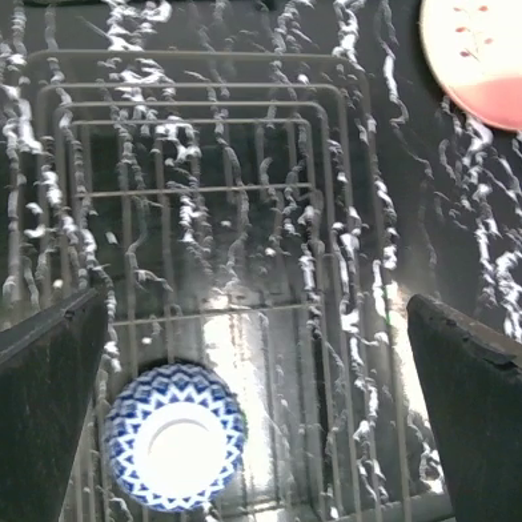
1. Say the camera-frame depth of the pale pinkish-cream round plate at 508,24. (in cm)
Approximately 55.6 cm
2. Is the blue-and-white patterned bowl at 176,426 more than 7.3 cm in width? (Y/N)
Y
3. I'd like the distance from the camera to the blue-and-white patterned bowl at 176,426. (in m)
Approximately 0.379 m
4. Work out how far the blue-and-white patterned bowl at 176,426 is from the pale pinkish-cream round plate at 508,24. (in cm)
Approximately 52.4 cm
